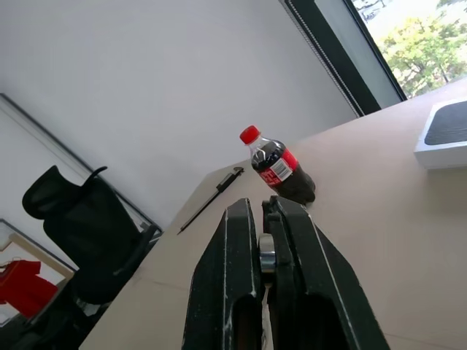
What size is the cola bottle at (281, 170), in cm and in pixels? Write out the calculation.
Physical span ≈ 14.8 cm
Edge pixels: (245, 129), (308, 202)
Apparent span = √((308 - 245)² + (202 - 129)²) = 96 px
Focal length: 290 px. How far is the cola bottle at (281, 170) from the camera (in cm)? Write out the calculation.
Depth = focal length × physical span / apparent span = 290 × 14.8 / 96 = 44.7 cm
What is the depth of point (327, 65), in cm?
72.2
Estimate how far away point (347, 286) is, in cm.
6.1
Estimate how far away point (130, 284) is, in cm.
73.7
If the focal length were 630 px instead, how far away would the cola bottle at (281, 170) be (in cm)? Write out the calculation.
Depth = focal length × physical span / apparent span = 630 × 14.8 / 96 = 97.1 cm
